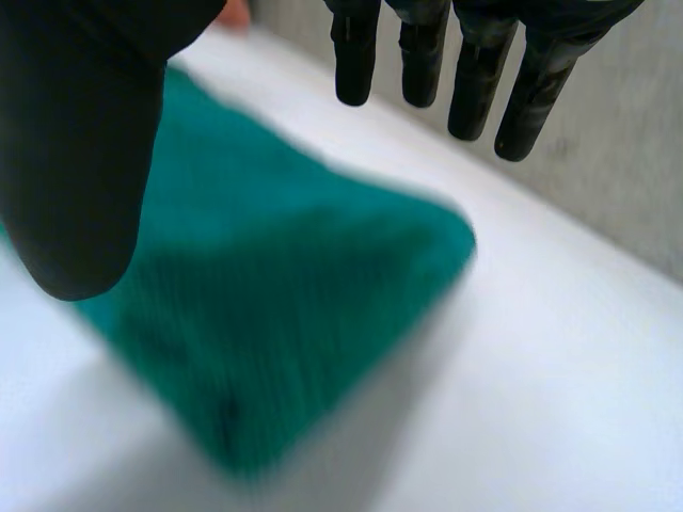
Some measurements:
Pixel (492, 189) has a depth from the camera of 520 mm.
In this image, the depth of pixel (348, 113) is roughly 520 mm.
The camera sees pixel (260, 51) at a depth of 616 mm.
Checking pixel (583, 440) against pixel (305, 130), the one with less depth is pixel (583, 440).
